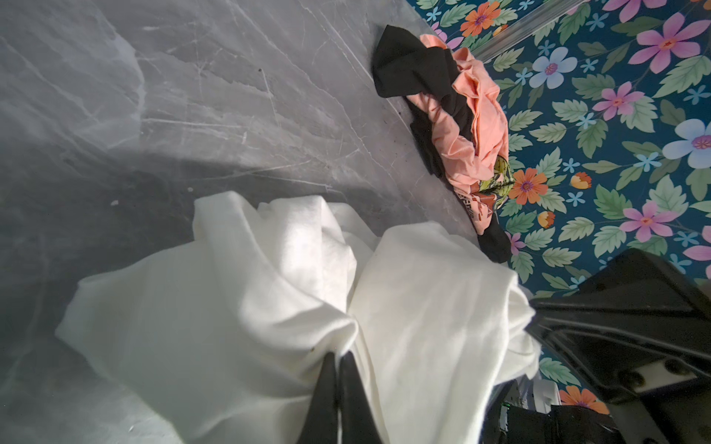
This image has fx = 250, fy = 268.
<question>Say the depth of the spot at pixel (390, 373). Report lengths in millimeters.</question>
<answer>The spot at pixel (390, 373) sits about 125 millimeters away.</answer>
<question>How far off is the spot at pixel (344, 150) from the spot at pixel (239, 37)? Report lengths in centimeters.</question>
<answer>13.6 centimeters or so.</answer>
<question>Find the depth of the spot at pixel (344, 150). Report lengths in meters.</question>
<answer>About 0.283 meters from the camera.</answer>
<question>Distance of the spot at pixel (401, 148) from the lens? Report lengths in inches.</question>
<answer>Looks like 14.6 inches.</answer>
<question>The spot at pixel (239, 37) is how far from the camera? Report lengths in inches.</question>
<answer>It's 8.6 inches away.</answer>
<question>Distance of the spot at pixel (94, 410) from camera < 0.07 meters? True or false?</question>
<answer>false</answer>
